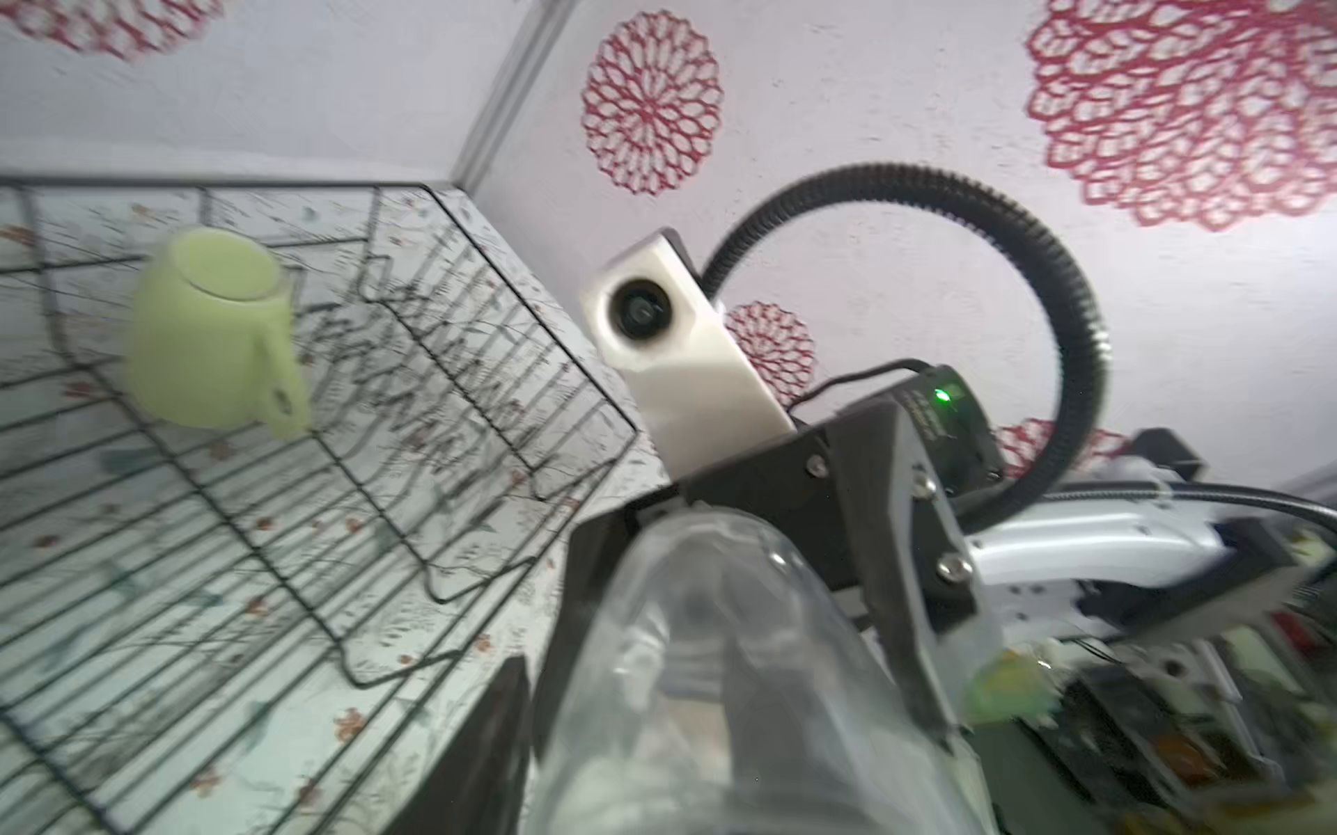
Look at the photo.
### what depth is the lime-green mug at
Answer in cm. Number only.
27.4

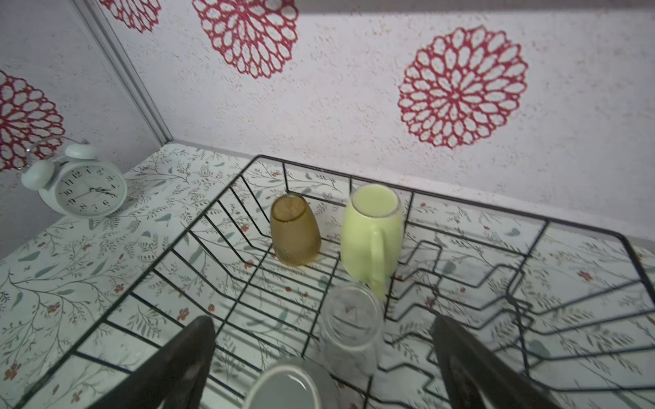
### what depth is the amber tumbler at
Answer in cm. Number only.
30.0

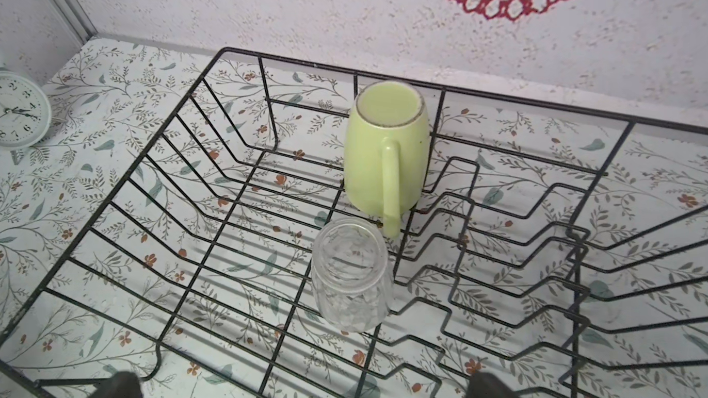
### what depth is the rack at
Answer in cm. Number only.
31.7

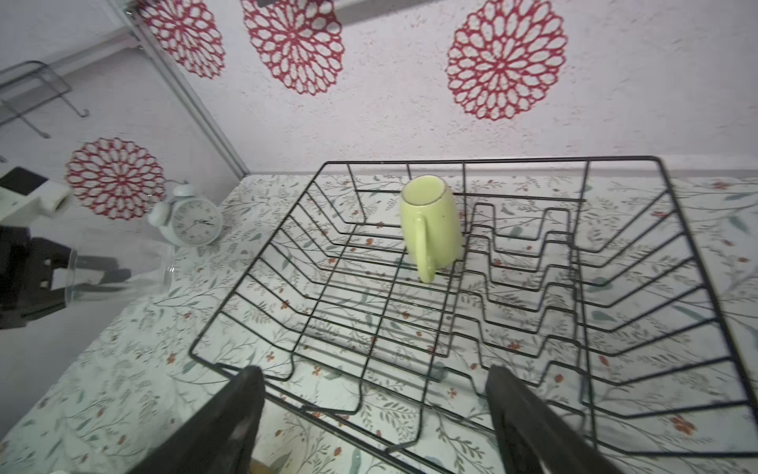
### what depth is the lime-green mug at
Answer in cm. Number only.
33.5

